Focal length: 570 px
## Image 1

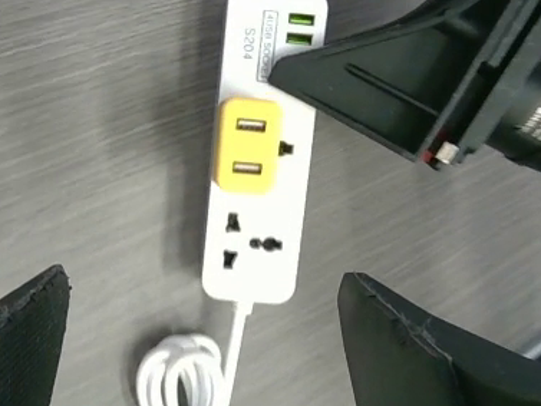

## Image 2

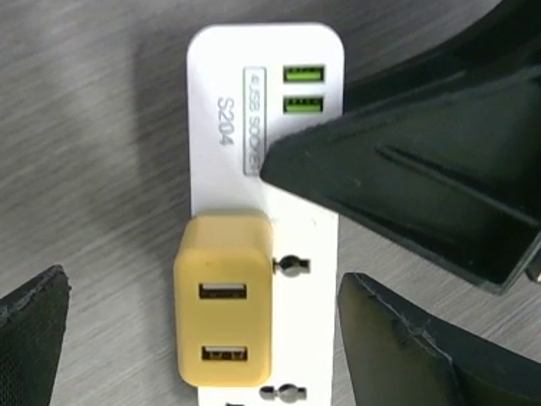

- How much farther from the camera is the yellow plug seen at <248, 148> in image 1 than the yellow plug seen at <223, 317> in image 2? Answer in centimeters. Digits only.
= 9.0
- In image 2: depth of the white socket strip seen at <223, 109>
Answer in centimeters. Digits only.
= 17.7
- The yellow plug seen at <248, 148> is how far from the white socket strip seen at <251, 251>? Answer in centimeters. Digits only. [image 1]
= 7.1
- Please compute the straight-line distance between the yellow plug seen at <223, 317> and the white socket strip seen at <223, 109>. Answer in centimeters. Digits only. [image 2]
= 6.6
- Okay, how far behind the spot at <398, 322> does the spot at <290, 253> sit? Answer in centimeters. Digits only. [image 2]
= 8.3
